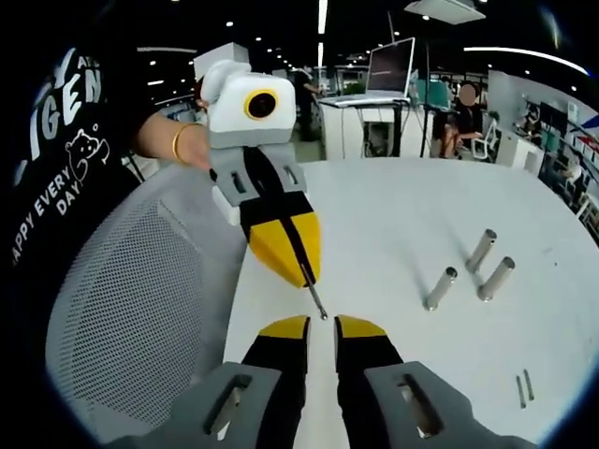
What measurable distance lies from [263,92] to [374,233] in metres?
0.24

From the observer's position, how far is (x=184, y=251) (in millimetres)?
246

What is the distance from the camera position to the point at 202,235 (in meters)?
0.28

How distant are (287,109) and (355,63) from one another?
485.3 centimetres

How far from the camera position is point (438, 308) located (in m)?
0.18

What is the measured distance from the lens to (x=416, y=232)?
281 mm

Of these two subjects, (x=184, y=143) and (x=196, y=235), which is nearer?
(x=184, y=143)

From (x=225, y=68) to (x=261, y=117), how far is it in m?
0.06

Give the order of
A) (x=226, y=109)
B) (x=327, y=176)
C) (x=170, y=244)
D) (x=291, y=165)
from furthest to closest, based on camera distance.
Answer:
(x=327, y=176) → (x=170, y=244) → (x=291, y=165) → (x=226, y=109)

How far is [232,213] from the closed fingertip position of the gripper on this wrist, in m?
0.09

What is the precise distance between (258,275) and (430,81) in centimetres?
190.0

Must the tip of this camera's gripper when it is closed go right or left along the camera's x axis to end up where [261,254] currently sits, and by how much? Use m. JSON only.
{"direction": "left", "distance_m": 0.036}

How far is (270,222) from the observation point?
12.5cm

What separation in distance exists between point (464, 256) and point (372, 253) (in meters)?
0.15

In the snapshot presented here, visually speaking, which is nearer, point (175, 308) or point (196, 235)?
point (175, 308)

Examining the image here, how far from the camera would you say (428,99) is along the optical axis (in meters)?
1.23

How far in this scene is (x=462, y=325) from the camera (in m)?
0.16

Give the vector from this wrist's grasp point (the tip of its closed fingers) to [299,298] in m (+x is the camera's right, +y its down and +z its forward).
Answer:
(-0.019, 0.019, 0.093)

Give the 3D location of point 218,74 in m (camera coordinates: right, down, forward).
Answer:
(-0.076, -0.126, 0.111)

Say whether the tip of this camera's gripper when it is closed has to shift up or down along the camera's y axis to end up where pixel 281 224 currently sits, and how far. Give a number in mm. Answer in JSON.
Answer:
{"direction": "up", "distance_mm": 64}

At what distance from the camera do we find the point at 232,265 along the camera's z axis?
30.3cm

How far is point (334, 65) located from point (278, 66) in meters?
1.29

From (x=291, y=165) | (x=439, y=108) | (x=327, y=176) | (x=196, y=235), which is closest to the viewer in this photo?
(x=291, y=165)

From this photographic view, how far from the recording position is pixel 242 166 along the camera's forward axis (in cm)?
14.6

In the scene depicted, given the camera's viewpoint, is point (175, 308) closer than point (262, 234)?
No

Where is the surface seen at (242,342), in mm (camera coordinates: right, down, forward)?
(-73, 122, 178)

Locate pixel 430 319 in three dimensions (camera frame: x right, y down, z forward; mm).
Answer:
(129, 99, 173)
